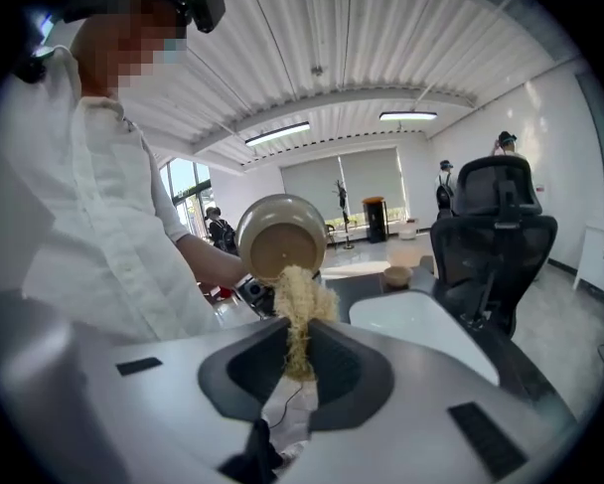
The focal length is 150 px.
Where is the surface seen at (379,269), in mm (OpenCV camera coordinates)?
(1270, 452, 2259)

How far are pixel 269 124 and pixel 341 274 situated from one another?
10.064 feet

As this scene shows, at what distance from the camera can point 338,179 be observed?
12.703 feet

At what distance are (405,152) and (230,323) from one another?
5412mm

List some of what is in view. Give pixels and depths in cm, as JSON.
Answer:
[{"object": "straw-coloured scrubber", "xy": [300, 300], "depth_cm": 10.8}]

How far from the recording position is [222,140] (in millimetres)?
2239

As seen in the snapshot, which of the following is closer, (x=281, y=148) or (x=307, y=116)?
(x=307, y=116)

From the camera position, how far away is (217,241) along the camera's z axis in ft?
7.15

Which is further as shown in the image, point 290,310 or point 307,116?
point 307,116

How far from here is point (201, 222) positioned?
4381 mm

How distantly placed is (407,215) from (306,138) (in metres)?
3.40

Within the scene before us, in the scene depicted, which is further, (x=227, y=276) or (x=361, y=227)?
(x=361, y=227)

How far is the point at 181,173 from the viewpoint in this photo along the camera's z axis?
3.87 m

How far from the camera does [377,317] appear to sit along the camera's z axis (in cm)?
40.7

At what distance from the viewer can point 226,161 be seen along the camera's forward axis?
10.903 feet

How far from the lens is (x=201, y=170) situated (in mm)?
4052

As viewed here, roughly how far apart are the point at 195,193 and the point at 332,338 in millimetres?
5683

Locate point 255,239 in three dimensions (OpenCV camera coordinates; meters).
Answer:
(-0.041, -0.003, 0.131)
